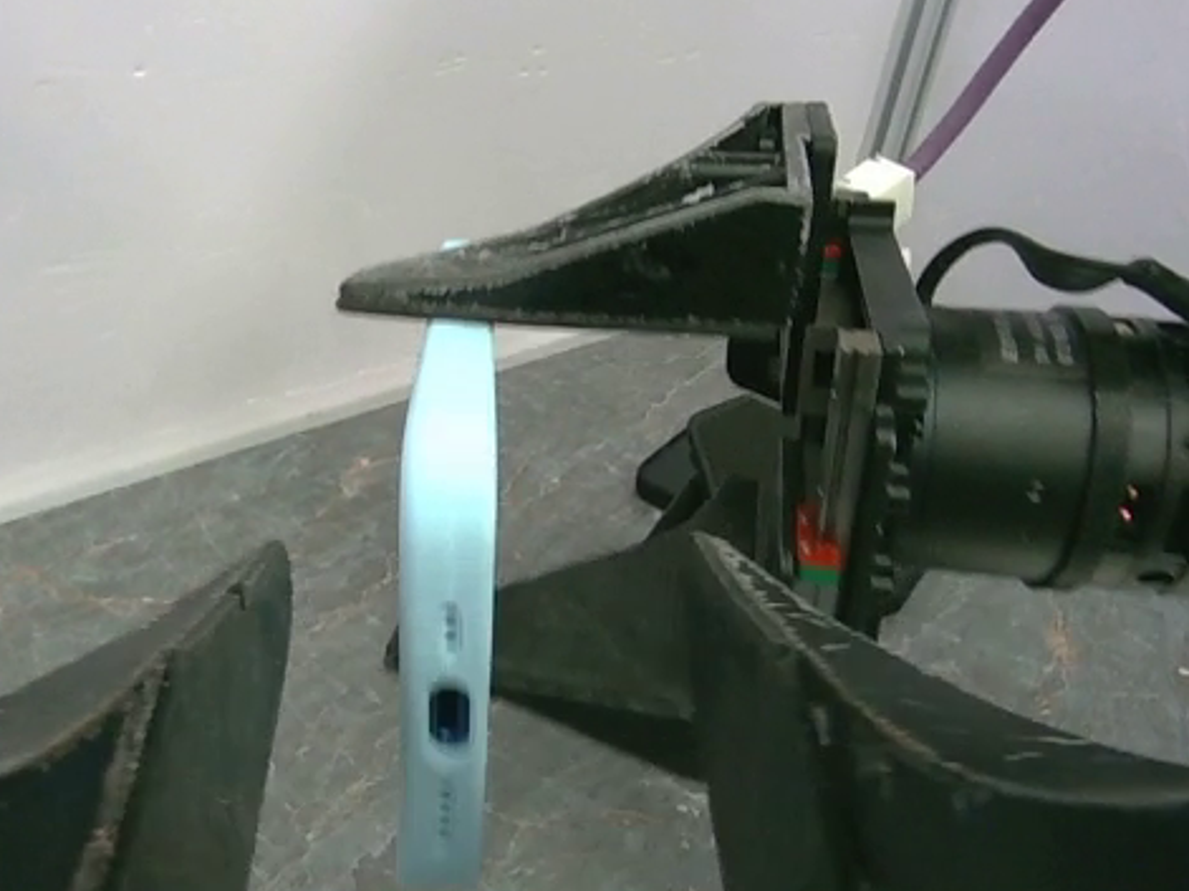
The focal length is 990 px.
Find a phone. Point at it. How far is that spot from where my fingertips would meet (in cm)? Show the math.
Where the fingertips would meet: pixel (491, 565), depth ≈ 14.9 cm
Phone: pixel (450, 591), depth ≈ 12.4 cm
Ahead = object depth - fingertip depth = 12.4 - 14.9 = -2.5 cm
Right of the fingertips ≈ -0.5 cm
Down from the fingertips ≈ 0.0 cm
Straight-line distance = √(ahead² + right² + down²) = √((-2.5)² + (-0.5)² + 0.0²) = 2.5 cm
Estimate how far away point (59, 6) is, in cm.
42.2
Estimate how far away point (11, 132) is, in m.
0.435
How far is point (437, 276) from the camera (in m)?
0.177
